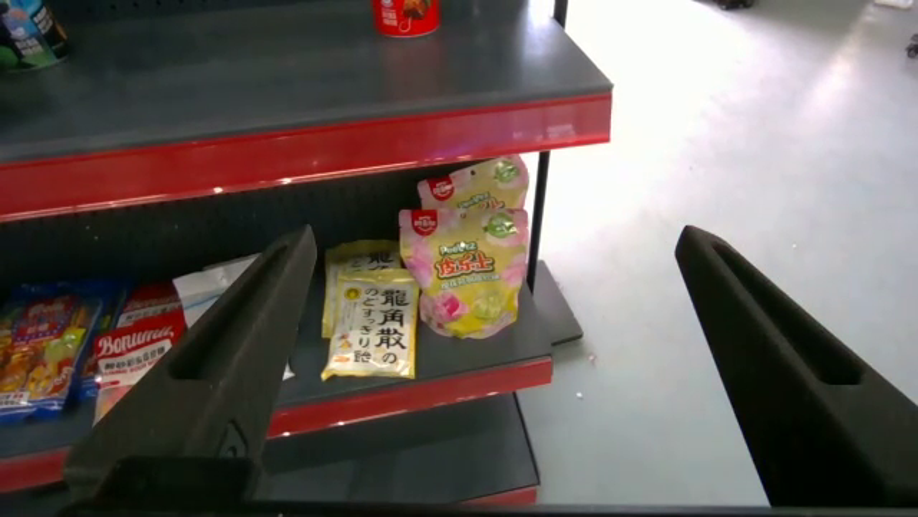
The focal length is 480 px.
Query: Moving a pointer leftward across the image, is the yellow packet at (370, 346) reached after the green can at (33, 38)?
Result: No
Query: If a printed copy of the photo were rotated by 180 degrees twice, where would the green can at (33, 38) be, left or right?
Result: Left
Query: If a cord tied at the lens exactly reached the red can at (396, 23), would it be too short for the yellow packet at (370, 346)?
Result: Yes
